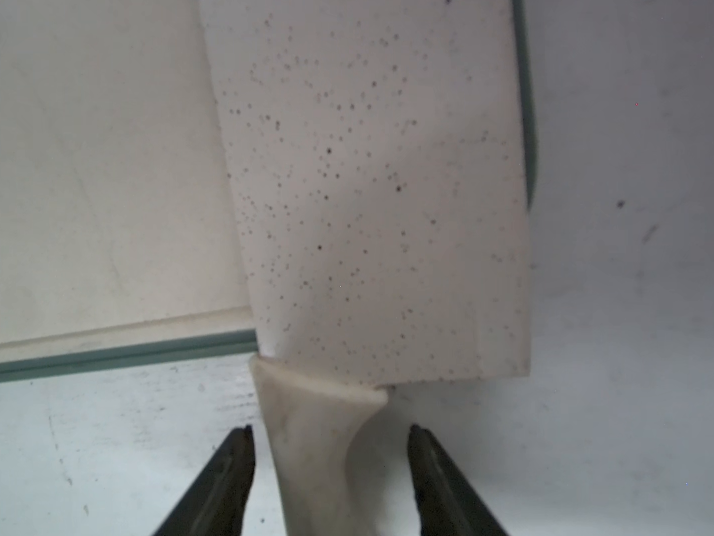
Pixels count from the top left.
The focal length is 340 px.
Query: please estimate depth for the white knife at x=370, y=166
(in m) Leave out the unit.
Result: 0.079
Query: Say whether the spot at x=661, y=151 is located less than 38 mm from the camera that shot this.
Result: No
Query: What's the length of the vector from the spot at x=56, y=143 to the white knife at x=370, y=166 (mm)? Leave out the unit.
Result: 92
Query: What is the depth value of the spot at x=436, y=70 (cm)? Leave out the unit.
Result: 7.4
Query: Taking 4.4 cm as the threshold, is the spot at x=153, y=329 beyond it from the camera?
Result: Yes
